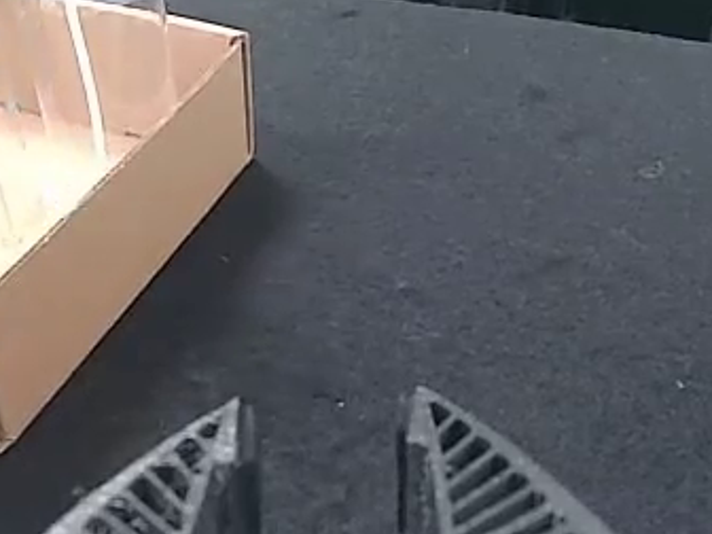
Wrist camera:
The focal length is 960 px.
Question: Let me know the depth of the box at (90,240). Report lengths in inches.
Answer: 9.8

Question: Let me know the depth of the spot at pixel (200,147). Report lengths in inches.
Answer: 11.5

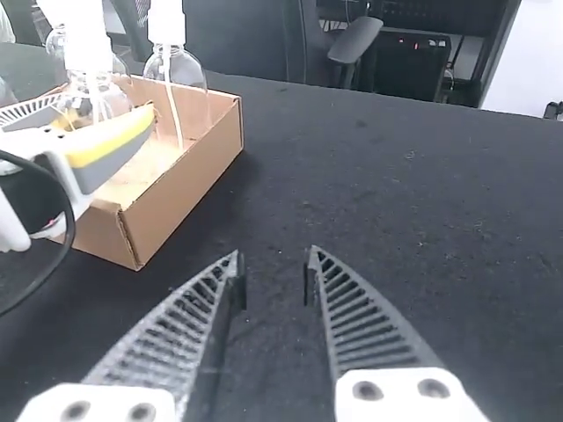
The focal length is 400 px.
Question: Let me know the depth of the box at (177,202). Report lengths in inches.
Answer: 10.1

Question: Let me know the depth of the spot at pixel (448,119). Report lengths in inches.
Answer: 14.6

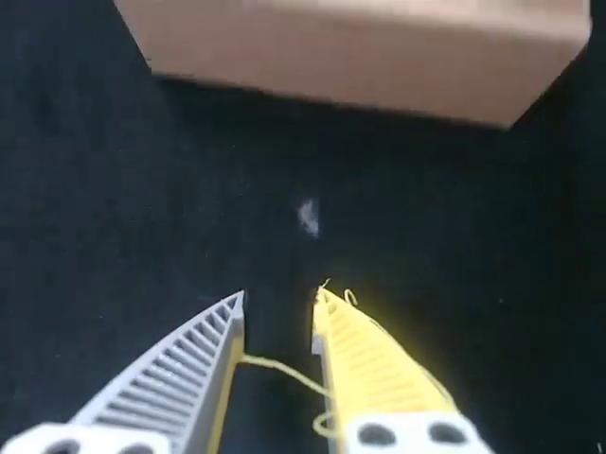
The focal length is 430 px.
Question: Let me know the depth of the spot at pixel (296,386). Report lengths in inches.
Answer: 6.0

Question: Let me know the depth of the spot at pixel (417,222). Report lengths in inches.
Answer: 7.3

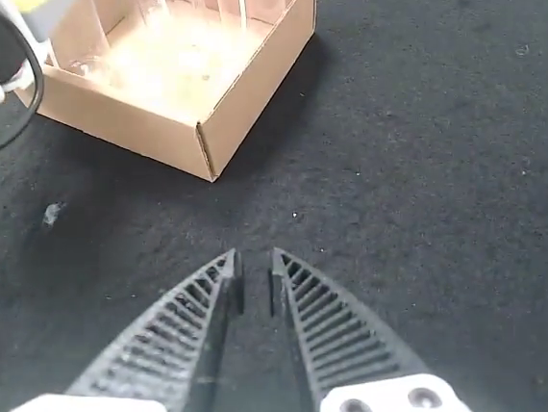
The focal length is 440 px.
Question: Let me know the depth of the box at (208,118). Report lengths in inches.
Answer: 9.7

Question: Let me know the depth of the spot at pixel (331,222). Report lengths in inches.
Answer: 10.3

